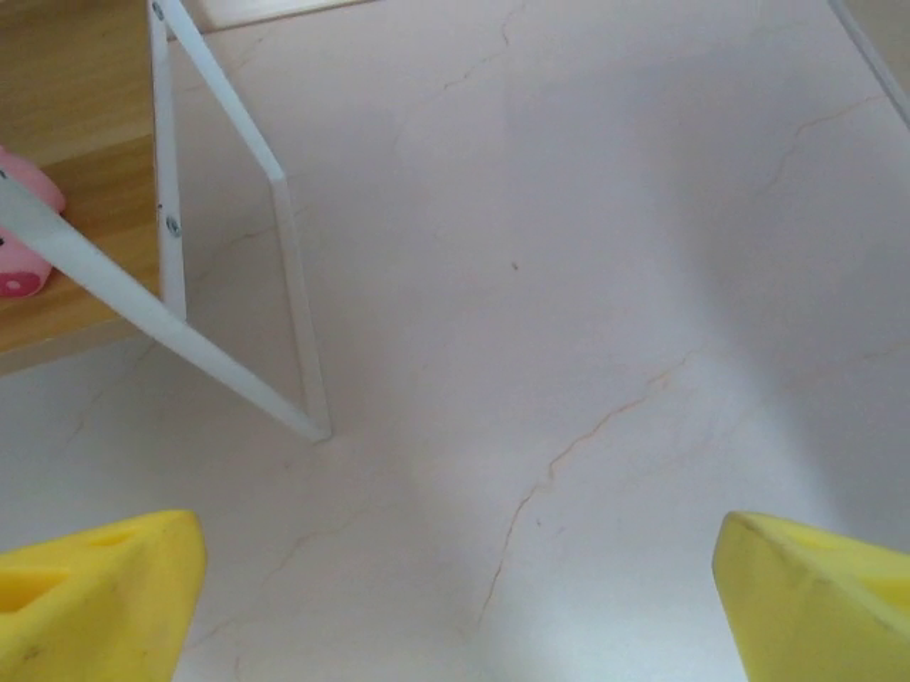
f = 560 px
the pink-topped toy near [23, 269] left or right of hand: left
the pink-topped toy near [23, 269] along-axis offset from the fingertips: 9cm
